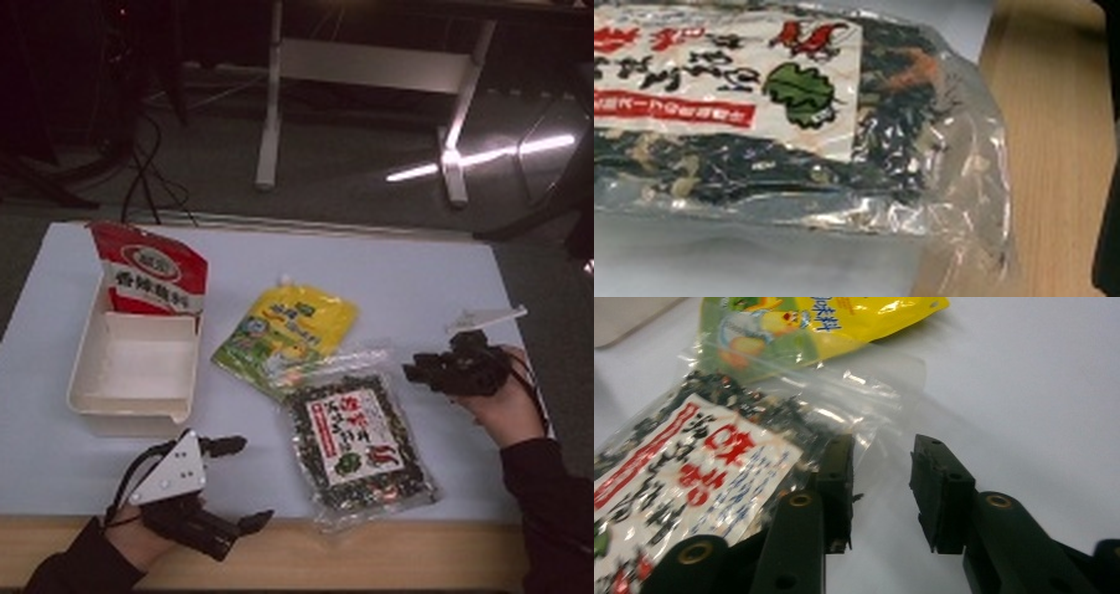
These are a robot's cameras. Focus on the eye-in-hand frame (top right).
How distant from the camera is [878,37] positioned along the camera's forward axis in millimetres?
253

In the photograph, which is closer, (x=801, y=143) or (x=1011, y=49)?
(x=801, y=143)

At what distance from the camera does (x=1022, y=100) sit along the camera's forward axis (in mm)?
346

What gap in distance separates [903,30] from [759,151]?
0.099 meters

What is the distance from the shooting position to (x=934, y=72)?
0.246m

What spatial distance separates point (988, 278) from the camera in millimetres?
230

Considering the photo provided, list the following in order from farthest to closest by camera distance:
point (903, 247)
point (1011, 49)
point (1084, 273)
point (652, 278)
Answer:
point (1011, 49) → point (1084, 273) → point (903, 247) → point (652, 278)

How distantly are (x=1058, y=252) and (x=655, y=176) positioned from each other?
0.160m

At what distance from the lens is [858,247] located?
0.212 metres

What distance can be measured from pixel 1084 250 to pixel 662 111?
0.172 meters

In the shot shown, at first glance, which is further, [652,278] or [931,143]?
[931,143]

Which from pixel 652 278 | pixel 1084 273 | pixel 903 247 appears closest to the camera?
pixel 652 278

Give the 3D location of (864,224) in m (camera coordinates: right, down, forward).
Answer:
(0.002, 0.024, 0.194)

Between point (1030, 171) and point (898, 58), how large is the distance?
9.2 cm

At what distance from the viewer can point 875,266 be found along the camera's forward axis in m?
0.206

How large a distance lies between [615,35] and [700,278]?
4.33 inches

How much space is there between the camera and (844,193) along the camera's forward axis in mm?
195

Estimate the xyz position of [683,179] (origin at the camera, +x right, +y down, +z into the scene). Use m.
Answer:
(-0.055, 0.010, 0.187)

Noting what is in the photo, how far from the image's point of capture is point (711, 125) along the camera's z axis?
201mm

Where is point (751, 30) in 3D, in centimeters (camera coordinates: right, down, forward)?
(-4.3, -4.8, 24.5)

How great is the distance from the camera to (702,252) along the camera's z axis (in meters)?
0.197

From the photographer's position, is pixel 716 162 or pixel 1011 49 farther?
pixel 1011 49
